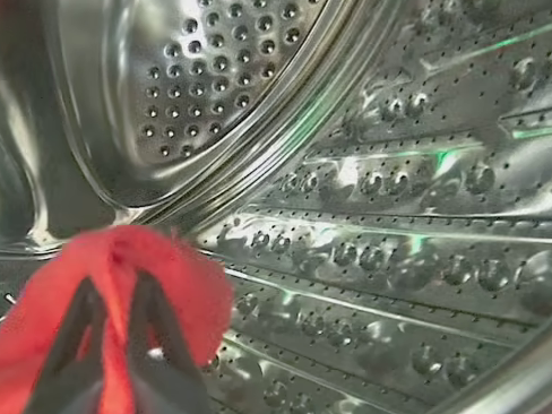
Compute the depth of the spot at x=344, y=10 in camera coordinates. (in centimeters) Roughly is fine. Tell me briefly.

Roughly 38 centimetres.

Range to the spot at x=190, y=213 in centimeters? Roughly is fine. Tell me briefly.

Maybe 41 centimetres.

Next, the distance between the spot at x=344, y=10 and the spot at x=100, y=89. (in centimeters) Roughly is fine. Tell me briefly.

Somewhere around 16 centimetres.

